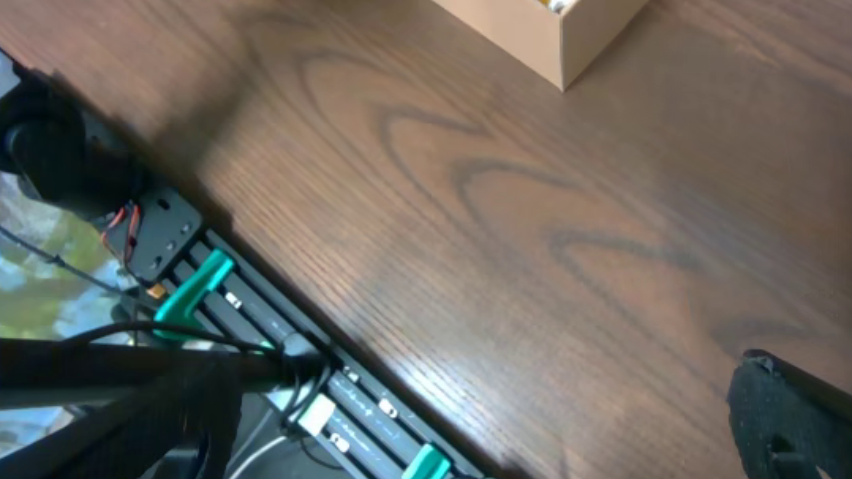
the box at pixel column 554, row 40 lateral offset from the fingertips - 2.2 inches to the right
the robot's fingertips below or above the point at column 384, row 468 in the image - above
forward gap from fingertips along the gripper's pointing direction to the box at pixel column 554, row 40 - 13.0 inches
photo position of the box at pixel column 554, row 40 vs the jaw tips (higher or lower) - higher
